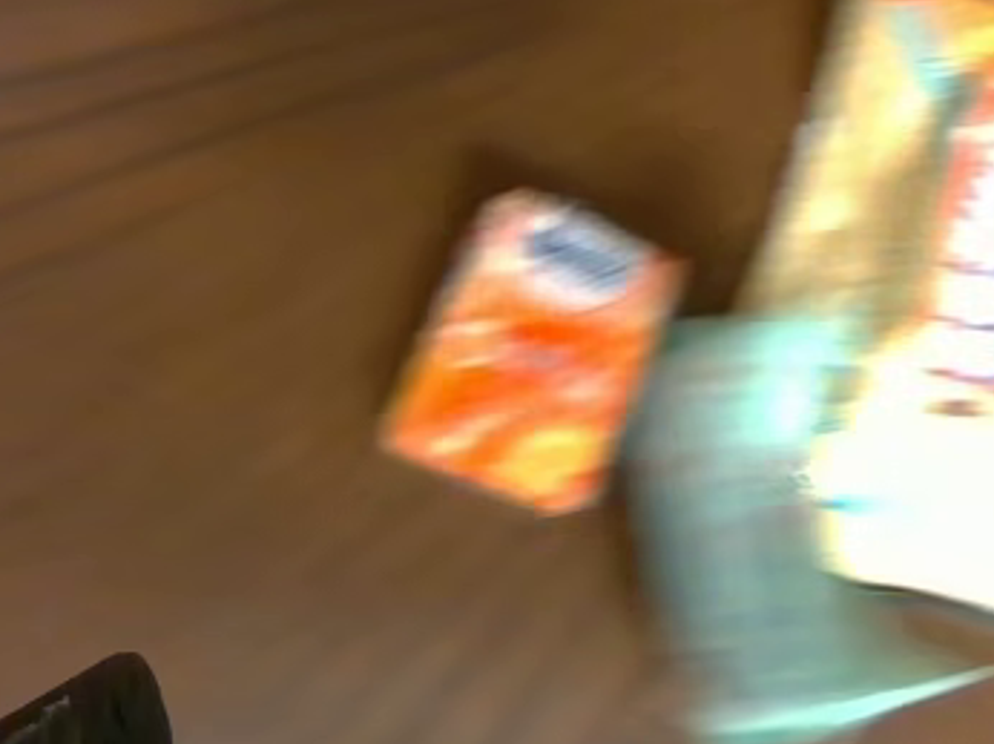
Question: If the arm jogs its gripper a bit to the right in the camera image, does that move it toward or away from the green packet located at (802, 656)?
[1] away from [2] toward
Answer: [2] toward

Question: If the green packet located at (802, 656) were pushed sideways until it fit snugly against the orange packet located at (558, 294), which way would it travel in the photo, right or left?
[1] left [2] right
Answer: [1] left

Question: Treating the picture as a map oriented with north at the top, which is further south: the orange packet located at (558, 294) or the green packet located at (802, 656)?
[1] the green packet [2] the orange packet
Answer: [1] the green packet

